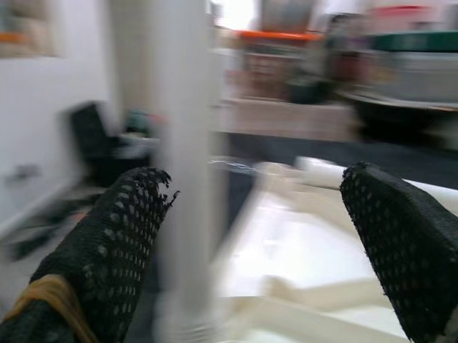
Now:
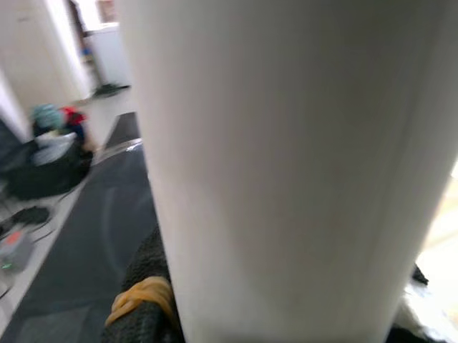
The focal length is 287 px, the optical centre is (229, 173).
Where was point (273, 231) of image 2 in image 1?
out of view
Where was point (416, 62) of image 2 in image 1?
out of view
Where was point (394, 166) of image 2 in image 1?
out of view
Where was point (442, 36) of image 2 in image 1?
out of view
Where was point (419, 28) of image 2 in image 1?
out of view
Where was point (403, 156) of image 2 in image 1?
out of view
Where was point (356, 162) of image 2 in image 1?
out of view
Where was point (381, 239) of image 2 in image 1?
out of view
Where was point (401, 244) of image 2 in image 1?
out of view
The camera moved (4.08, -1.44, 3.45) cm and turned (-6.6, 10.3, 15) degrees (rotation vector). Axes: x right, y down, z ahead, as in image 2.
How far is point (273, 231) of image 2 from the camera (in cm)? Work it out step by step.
Match in image 1: out of view, so can't triangulate
Depth by eye ≈ 5.2 cm
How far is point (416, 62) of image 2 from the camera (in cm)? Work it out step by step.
Match in image 1: out of view, so can't triangulate
Depth by eye ≈ 3.9 cm
